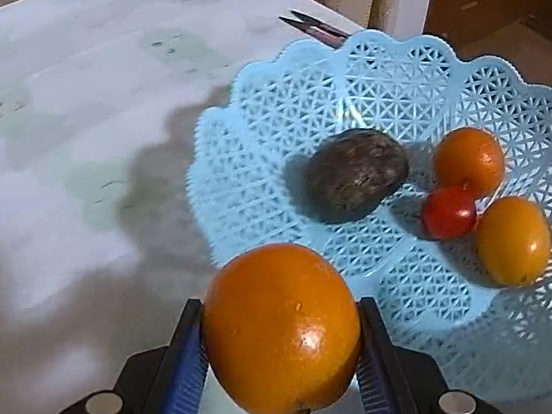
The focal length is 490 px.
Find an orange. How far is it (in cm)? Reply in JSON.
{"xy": [278, 314], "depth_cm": 10.0}
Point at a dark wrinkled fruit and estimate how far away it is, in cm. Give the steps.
Location: (357, 167)
Endpoints: (326, 142), (379, 203)
Size in pixels = √((379 − 326)² + (203 − 142)²) = 81 px
Real size ≈ 3.8 cm
Distance = focal length × real size ÷ size in pixels = 490 × 3.8 ÷ 81 = 23.0 cm
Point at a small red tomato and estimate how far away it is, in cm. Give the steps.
Location: (449, 213)
Endpoints: (445, 187), (452, 238)
Size in pixels = √((452 − 445)² + (238 − 187)²) = 51 px
Real size ≈ 2.5 cm
Distance = focal length × real size ÷ size in pixels = 490 × 2.5 ÷ 51 = 24.0 cm
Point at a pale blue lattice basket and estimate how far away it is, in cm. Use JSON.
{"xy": [515, 342], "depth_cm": 18.2}
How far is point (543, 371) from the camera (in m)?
0.147
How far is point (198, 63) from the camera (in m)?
0.341
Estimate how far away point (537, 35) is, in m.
2.036
